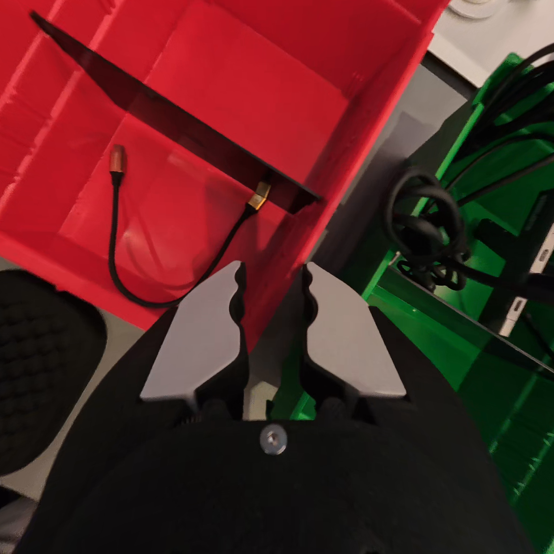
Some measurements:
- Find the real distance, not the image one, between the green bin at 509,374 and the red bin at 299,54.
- Approx. 37.0 cm
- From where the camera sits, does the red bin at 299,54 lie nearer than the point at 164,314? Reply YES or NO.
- NO
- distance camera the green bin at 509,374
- Approx. 22.6 cm
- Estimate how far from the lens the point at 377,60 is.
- Approx. 19.2 cm
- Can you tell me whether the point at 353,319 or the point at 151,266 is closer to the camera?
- The point at 353,319
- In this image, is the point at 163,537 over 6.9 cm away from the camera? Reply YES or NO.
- NO
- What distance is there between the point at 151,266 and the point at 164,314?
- Approx. 16.0 cm
